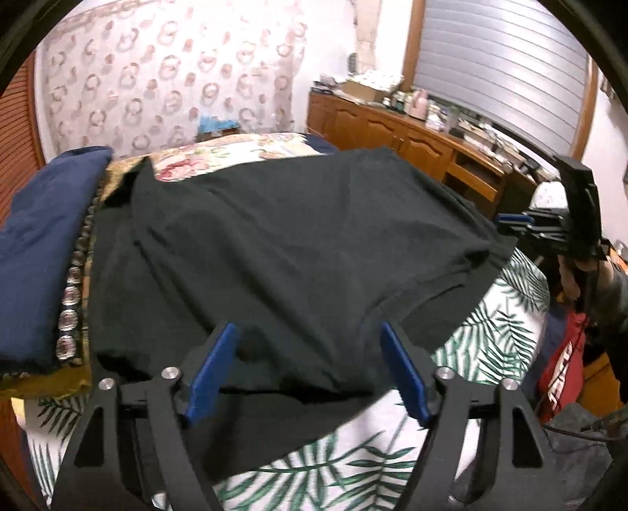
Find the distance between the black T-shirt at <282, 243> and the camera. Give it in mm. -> 238 millimetres
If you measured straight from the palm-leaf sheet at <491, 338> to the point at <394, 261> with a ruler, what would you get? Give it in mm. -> 129 millimetres
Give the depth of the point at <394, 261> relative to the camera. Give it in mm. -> 237 millimetres
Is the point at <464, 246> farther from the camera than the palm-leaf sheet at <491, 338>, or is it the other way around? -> The point at <464, 246>
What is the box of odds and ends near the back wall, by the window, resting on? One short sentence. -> It is resting on top of the wooden cabinet.
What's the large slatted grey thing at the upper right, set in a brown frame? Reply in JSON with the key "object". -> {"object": "window blind"}
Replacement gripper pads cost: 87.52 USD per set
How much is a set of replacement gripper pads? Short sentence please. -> A set of replacement gripper pads costs 87.52 USD.
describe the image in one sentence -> A wide-angle view of a bedroom shows a dark garment spread out on a bed, with blue-padded gripper jaws in the foreground, a wooden cabinet behind and another handheld device at the right.
